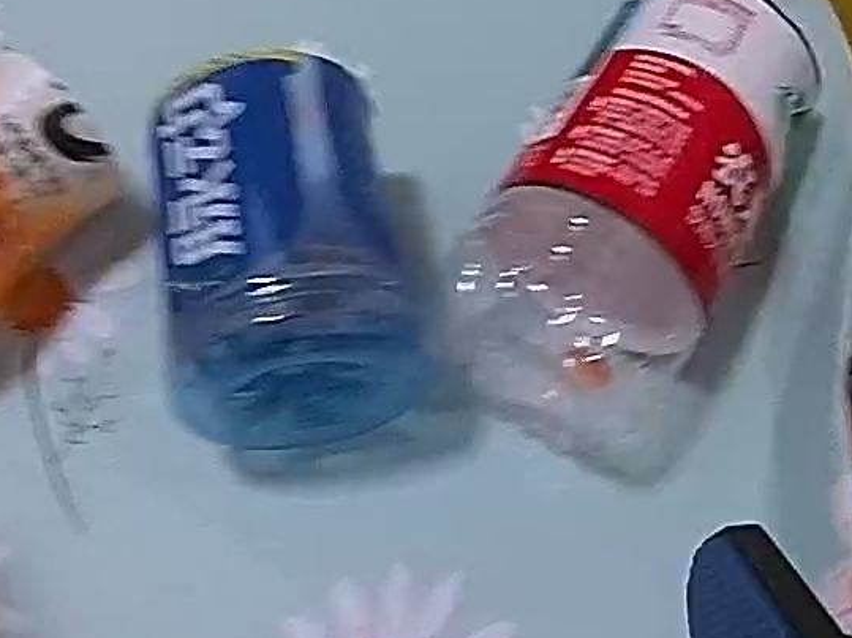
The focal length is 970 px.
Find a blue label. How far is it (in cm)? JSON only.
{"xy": [266, 166], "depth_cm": 22.9}
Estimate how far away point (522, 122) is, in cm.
30.0
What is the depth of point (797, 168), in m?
0.249
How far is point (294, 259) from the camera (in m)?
0.216
